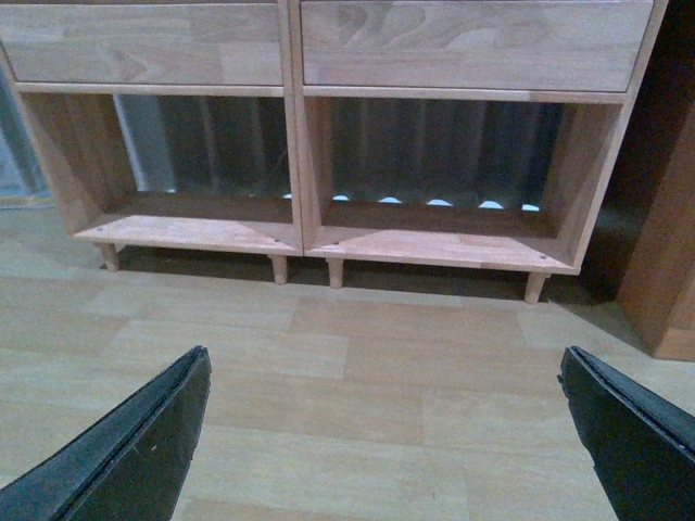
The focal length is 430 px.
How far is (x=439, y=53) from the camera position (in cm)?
73.9

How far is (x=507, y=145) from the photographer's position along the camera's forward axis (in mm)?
1156

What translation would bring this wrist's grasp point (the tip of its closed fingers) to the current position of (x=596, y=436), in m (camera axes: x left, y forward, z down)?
(-0.043, -0.012, 0.013)

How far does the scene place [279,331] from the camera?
92.8cm

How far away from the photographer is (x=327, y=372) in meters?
0.831

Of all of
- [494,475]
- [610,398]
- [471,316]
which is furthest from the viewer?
[471,316]

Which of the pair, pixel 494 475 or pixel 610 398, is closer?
pixel 610 398

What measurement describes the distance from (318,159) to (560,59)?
0.518 meters

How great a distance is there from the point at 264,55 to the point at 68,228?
26.66 inches

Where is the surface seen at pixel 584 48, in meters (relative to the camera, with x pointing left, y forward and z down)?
(-0.389, 0.703, -0.357)

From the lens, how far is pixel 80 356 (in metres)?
0.868

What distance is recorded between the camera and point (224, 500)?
624 millimetres

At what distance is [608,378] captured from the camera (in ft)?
0.286

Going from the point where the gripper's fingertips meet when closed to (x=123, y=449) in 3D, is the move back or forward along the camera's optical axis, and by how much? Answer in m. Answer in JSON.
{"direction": "back", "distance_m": 0.032}

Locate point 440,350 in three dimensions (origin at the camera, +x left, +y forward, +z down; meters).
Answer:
(-0.188, 0.881, 0.172)

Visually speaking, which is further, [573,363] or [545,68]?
[545,68]

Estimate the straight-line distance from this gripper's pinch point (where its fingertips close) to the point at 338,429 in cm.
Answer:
67.5

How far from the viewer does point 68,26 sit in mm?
802

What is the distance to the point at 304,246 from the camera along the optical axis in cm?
101.6

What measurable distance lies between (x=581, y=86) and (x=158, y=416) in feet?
2.811

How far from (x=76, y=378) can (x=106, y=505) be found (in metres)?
0.916

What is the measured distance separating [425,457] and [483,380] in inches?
8.21

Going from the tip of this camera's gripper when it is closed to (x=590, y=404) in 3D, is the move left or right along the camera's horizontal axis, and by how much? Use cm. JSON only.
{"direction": "right", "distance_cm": 4.3}

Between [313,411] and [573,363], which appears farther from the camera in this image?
[313,411]

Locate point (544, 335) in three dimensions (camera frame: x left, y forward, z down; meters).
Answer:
(-0.417, 0.912, 0.149)

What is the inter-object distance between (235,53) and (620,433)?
0.863 m

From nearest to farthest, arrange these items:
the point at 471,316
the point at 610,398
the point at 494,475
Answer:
the point at 610,398 → the point at 494,475 → the point at 471,316
